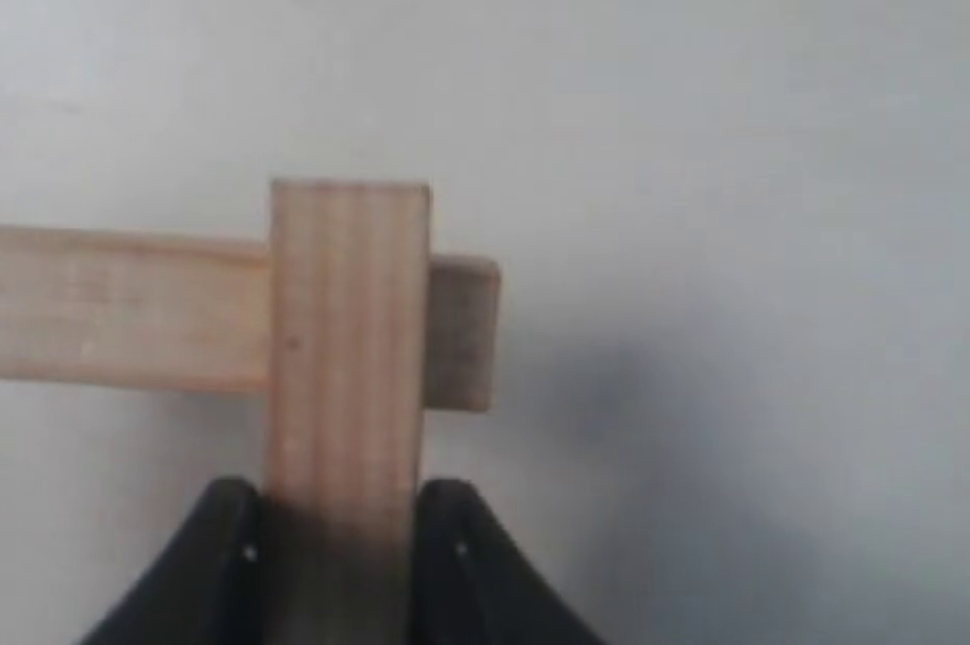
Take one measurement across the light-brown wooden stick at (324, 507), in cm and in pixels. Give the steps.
Real size ≈ 1.3 cm
Opposite edges: (272, 506), (408, 509)
Size in the image = √((408 - 272)² + (509 - 506)²) = 136 px
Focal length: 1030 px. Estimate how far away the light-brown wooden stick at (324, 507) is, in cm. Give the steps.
Depth = focal length × real size / size in the image = 1030 × 1.3 / 136 = 9.8 cm
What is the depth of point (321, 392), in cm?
10.1
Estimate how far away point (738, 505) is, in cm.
16.2
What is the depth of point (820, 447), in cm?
15.9
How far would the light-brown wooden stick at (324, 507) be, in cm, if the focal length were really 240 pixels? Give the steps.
Depth = focal length × real size / size in the image = 240 × 1.3 / 136 = 2.3 cm
